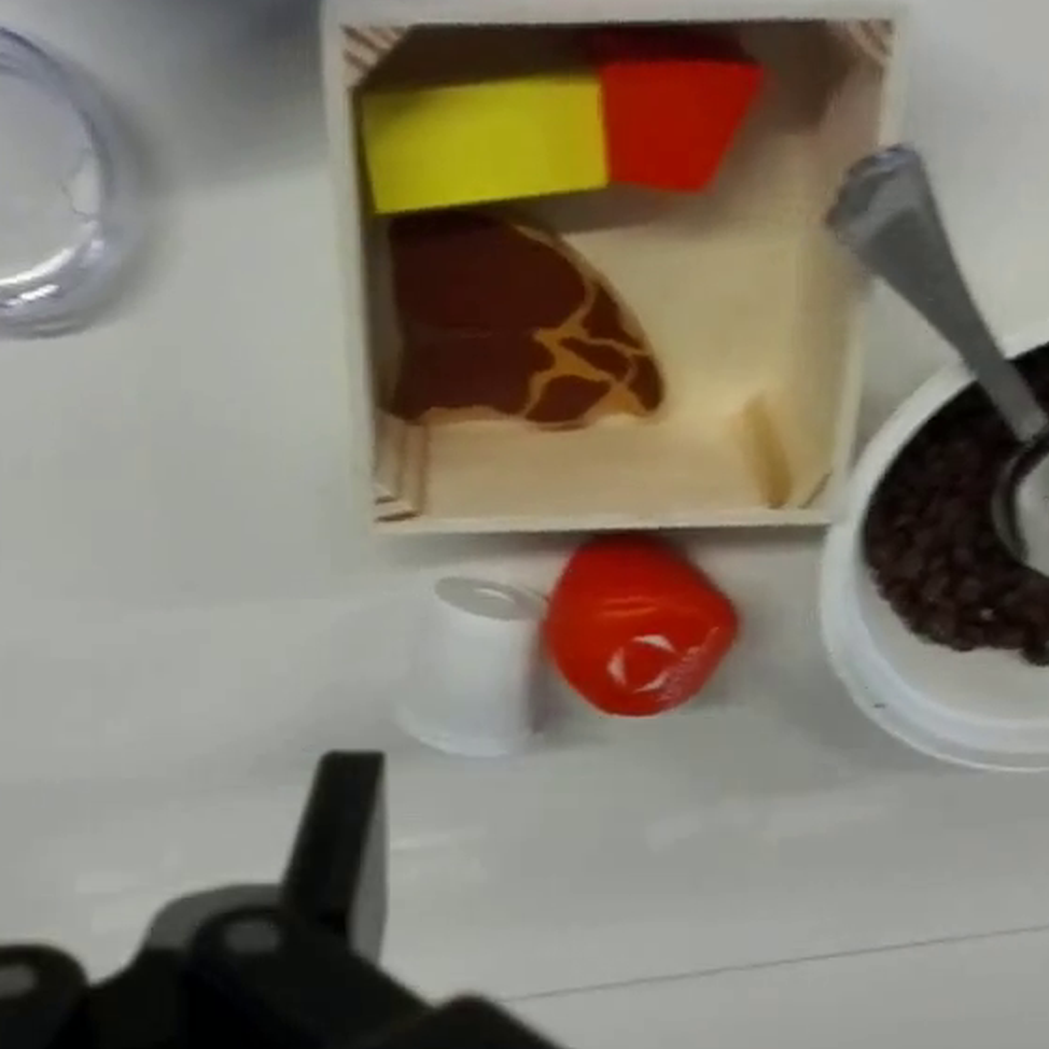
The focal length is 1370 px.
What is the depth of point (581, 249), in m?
0.39
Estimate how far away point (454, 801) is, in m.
0.50
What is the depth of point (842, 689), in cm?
48.2
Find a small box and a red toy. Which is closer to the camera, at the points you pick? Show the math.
Small box: at (674, 422), depth ≈ 41.3 cm
Red toy: at (682, 77), depth ≈ 32.7 cm
Comparison: 32.7 < 41.3
Closer: red toy
